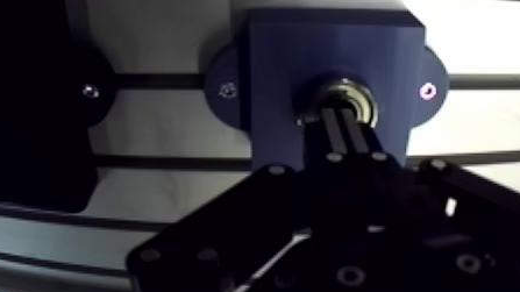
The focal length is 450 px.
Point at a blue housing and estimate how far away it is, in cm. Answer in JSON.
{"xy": [337, 47], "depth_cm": 18.3}
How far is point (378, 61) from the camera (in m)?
0.185
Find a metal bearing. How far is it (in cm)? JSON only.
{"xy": [361, 97], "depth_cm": 18.3}
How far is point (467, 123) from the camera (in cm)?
22.6
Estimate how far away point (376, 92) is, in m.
0.191
